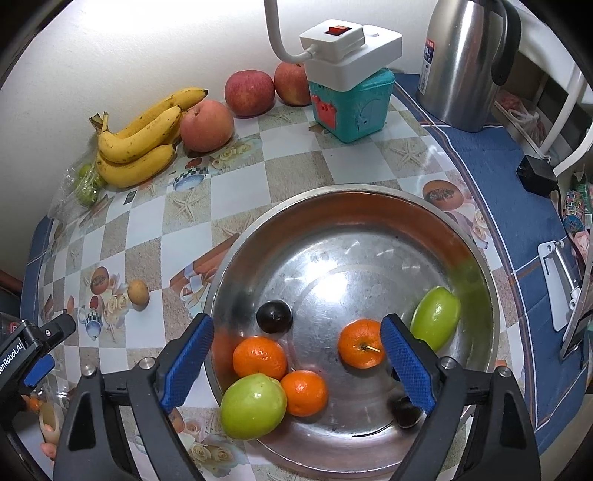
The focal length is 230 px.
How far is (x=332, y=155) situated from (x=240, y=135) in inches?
5.28

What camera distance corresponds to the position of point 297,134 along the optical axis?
257mm

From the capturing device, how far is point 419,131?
23.7 centimetres

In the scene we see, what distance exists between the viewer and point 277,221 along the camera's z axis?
18.4 centimetres

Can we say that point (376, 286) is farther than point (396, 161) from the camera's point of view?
No

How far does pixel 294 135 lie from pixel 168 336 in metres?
0.271

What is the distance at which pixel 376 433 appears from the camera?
0.441 ft

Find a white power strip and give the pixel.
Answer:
[350, 66]

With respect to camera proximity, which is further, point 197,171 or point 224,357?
point 197,171

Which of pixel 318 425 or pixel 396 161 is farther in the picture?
pixel 396 161

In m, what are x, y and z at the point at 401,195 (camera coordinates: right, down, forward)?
(0.088, -0.049, 0.170)

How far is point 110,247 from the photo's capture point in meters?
0.243

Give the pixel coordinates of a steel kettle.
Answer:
(460,62)

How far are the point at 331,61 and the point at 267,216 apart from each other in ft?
0.473

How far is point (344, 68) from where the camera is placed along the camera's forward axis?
0.135 m

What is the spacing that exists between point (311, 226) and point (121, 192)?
1.076 feet

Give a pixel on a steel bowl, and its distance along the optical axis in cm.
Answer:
(370, 207), 18.4 cm

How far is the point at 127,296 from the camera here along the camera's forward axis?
21.4 centimetres

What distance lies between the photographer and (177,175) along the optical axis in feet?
0.863

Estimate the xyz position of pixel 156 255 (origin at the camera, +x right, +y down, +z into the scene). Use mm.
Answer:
(-157, 1, 223)
